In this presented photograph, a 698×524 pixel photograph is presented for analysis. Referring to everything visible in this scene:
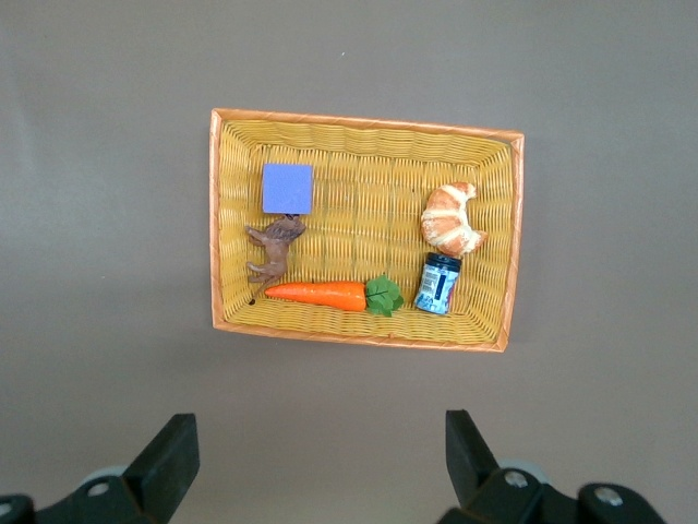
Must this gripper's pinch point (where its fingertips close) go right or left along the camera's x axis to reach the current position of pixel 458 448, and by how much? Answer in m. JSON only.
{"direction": "right", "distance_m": 0.044}

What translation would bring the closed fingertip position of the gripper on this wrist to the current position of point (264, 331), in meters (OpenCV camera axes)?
(-0.102, 0.028, 0.383)

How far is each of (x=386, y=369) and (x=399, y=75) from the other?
0.408m

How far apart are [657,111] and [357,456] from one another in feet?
2.103

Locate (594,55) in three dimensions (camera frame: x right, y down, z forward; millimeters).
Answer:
(325, -278, 558)

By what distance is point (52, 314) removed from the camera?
1.988 ft

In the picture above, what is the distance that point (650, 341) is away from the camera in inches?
23.75

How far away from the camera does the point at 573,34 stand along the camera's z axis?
1.822ft

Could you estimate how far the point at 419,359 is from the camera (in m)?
0.609

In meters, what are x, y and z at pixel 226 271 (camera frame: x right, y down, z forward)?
(-0.163, 0.010, 0.547)

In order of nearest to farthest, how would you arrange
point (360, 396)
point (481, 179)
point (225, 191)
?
point (225, 191), point (481, 179), point (360, 396)

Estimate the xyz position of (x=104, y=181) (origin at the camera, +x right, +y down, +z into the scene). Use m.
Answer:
(-0.345, -0.114, 0.584)

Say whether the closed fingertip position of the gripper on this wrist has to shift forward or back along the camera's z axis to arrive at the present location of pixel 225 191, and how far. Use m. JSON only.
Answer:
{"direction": "forward", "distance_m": 0.373}

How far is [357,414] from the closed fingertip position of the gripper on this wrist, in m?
0.483

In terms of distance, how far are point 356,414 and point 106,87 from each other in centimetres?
57.5

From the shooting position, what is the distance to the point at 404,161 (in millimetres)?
577

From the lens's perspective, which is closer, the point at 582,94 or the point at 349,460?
the point at 582,94

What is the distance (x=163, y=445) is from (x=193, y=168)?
0.519 metres

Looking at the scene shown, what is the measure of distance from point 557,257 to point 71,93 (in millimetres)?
709

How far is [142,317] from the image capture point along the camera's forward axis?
0.605 metres

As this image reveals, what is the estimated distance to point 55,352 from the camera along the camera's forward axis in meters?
0.612

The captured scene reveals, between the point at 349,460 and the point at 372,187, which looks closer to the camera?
the point at 372,187

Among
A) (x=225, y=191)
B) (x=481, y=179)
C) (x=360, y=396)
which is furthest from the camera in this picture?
(x=360, y=396)

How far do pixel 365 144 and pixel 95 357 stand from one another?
494 mm

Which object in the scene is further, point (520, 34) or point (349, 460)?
point (349, 460)

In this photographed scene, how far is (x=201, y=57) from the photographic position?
22.19 inches

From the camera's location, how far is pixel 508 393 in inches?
24.18
